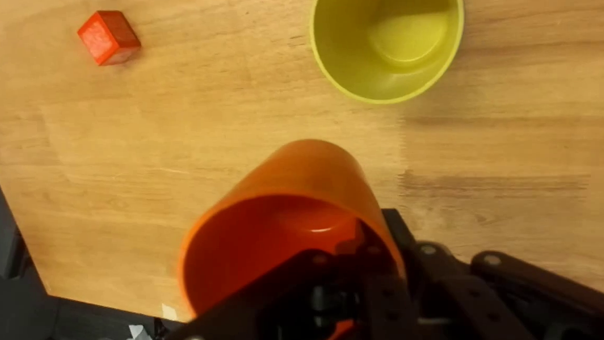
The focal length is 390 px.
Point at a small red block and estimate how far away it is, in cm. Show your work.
Position in the image: (105, 32)
Endpoints: (89, 51), (129, 24)
Size in pixels = √((129 - 89)² + (51 - 24)²) = 48 px
Actual size ≈ 4.4 cm
Depth = focal length × actual size / size in pixels = 390 × 4.4 / 48 = 35.8 cm
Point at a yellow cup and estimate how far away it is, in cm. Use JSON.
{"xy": [385, 40], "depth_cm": 28.4}
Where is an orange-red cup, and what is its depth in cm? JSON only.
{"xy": [297, 208], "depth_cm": 21.5}
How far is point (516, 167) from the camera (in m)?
0.292
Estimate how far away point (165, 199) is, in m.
0.443
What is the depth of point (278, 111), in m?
0.347
